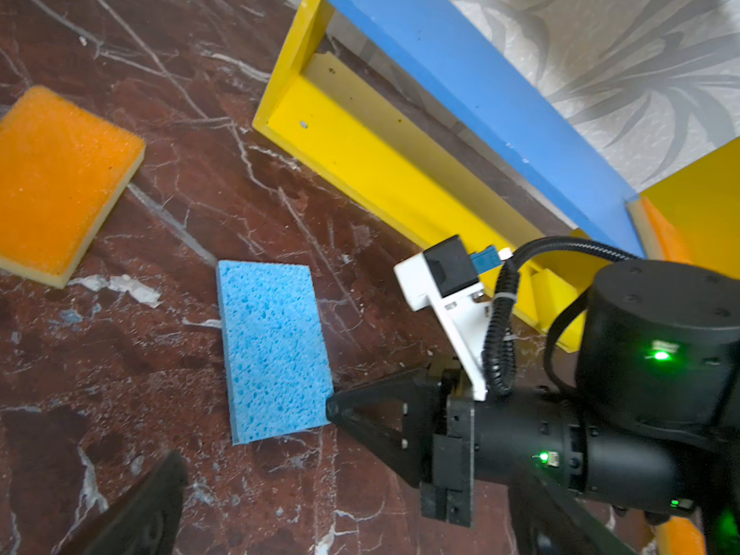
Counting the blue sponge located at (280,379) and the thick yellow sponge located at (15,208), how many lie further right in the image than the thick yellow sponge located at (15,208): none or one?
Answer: one
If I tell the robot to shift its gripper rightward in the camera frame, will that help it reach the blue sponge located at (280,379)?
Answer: no
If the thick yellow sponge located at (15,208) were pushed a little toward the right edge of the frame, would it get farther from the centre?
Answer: no
